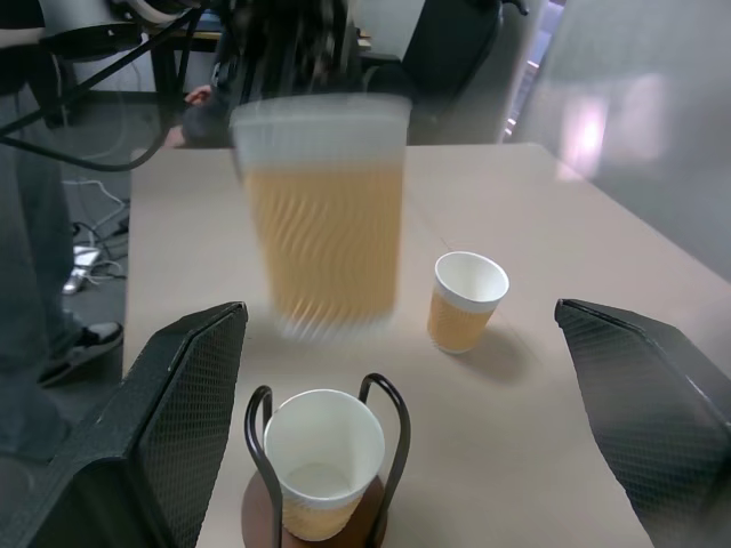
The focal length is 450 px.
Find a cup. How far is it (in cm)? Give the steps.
Location: (471, 285)
Edge pixels: (462, 352), (475, 254)
Size in pixels = sqrt((475 - 462)^2 + (352 - 254)^2) = 99 px
Real size ≈ 10.1 cm
Distance = focal length * real size / size in pixels = 450 * 10.1 / 99 = 45.9 cm
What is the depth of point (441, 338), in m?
0.46
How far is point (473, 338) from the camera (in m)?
0.45
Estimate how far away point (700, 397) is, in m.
0.06
